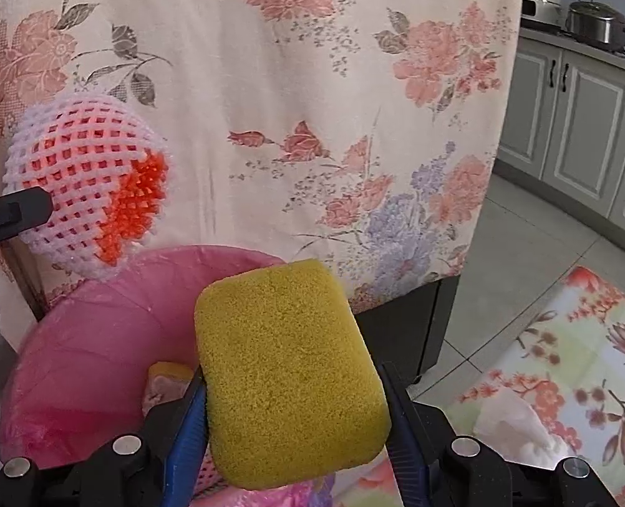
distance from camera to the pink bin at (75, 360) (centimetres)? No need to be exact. The depth is 28 cm.
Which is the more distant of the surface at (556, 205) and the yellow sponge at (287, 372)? It would be the surface at (556, 205).
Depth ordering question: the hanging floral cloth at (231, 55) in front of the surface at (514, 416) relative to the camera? nope
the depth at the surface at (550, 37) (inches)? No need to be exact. Roughly 46 in.
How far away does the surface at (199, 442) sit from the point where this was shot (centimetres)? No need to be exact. The camera is 9 cm from the surface at (199, 442).
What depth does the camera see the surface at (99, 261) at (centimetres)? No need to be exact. About 16 cm from the camera.
